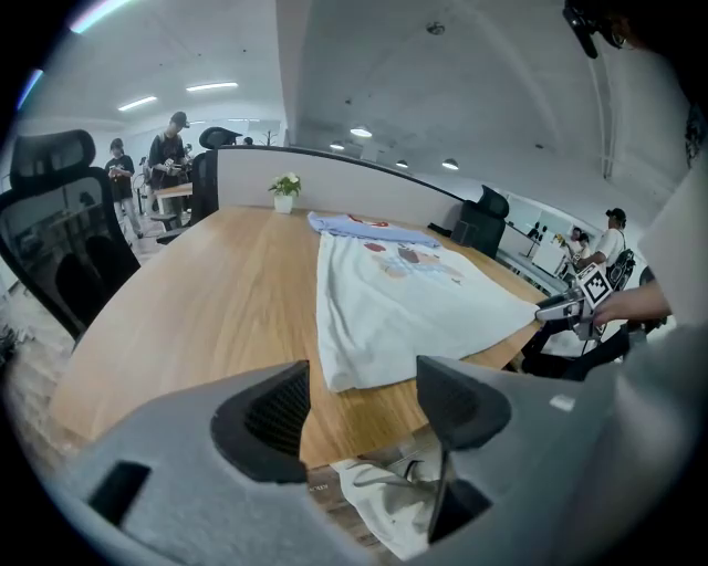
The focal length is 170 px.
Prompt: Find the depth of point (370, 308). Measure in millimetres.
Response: The camera is 216 mm from point (370, 308).

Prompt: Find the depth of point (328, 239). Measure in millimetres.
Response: The camera is 401 mm from point (328, 239).

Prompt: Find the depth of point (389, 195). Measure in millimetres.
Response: The camera is 815 mm from point (389, 195).

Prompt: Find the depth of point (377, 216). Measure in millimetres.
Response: The camera is 862 mm from point (377, 216).

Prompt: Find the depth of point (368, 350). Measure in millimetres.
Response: The camera is 162 mm from point (368, 350).

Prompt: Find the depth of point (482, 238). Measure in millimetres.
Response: The camera is 1037 mm from point (482, 238).

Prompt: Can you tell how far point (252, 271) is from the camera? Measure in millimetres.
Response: Point (252, 271) sits about 233 mm away.

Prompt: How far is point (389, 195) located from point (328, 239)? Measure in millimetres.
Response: Roughly 585 mm.

